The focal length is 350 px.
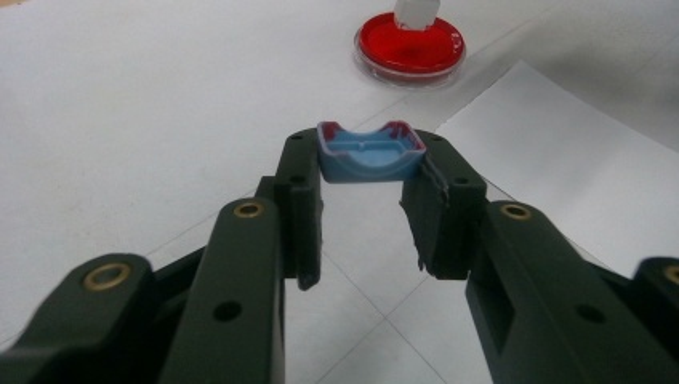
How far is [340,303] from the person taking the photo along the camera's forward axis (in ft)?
0.491

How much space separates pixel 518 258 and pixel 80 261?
0.584 ft

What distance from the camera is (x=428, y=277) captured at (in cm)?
15.8

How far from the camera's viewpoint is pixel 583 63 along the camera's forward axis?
0.263 meters

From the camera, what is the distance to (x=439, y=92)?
0.778ft

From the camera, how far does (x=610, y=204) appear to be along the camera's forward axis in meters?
0.185

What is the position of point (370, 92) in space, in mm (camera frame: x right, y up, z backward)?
(21, 68, -235)

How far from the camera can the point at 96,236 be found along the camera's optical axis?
0.540 feet

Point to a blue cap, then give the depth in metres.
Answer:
[369,151], 0.108 metres

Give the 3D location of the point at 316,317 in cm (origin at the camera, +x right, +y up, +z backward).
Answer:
(-1.0, -5.3, -14.6)

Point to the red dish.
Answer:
(410,44)

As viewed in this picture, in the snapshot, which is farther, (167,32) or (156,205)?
(167,32)

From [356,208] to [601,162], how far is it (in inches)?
5.87

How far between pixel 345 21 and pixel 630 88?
21.8 cm

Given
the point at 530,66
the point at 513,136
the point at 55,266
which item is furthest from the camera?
the point at 530,66

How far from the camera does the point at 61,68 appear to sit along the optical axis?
241mm

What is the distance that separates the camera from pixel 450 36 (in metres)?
0.255

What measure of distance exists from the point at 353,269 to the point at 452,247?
0.252ft

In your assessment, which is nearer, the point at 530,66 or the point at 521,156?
the point at 521,156
